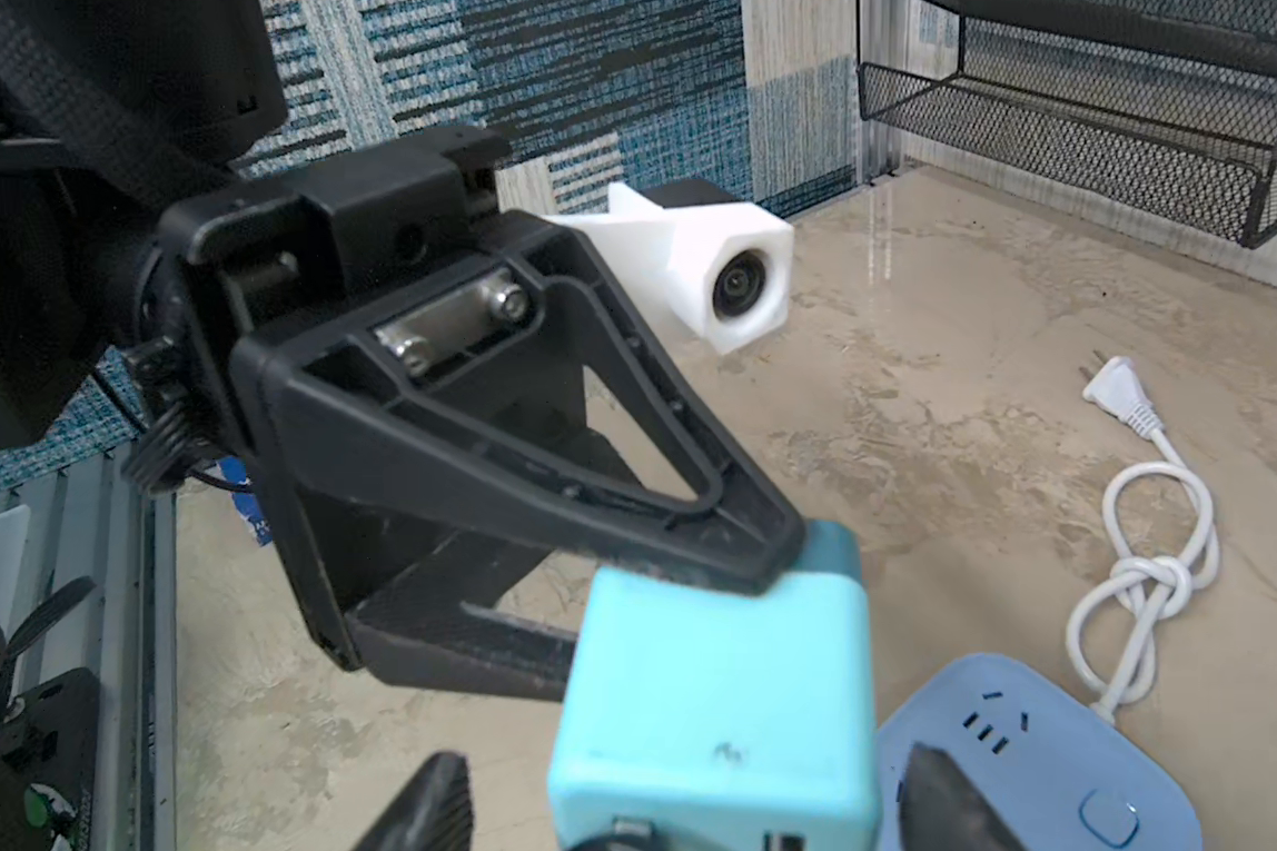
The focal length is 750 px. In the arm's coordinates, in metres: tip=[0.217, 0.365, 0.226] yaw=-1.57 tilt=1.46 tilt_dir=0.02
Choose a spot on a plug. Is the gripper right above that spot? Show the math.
Plug: at (718, 711)
Going straight down, the gripper lands at: (679, 804)
Gap right in the picture ≈ 0.007 m
Gap up in the picture ≈ 0.005 m
Picture right, in the arm's axes = (cos(yaw), sin(yaw)) = (cos(-1.57), sin(-1.57)) = (0.001, -1.000)
Picture up, in the arm's axes = (-sin(yaw), cos(yaw)) = (1.000, 0.001)
Move = gap right * picture right + gap up * picture up = 0.007 * (0.001, -1.000) + 0.005 * (1.000, 0.001) = (0.005, -0.007) m
Target = tip + move = (0.217, 0.365) + (0.005, -0.007) = (0.222, 0.358) m
Distance to move = sqrt(0.005^2 + (-0.007)^2) = 0.009 m
Lined up (within 0.02 m)? 0.009 < 0.02, so yes
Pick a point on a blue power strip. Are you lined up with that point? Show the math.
Blue power strip: at (1052, 813)
Going straight down, the gripper lands at: (679, 804)
Gap right in the picture ≈ 0.106 m
Gap up in the picture ≈ 0.086 m
Picture right, in the arm's axes = (cos(yaw), sin(yaw)) = (cos(-1.57), sin(-1.57)) = (0.001, -1.000)
Picture up, in the arm's axes = (-sin(yaw), cos(yaw)) = (1.000, 0.001)
Move = gap right * picture right + gap up * picture up = 0.106 * (0.001, -1.000) + 0.086 * (1.000, 0.001) = (0.086, -0.106) m
Target = tip + move = (0.217, 0.365) + (0.086, -0.106) = (0.303, 0.259) m
Distance to move = sqrt(0.086^2 + (-0.106)^2) = 0.136 m
Lined up (within 0.02 m)? 0.136 >= 0.02, so no
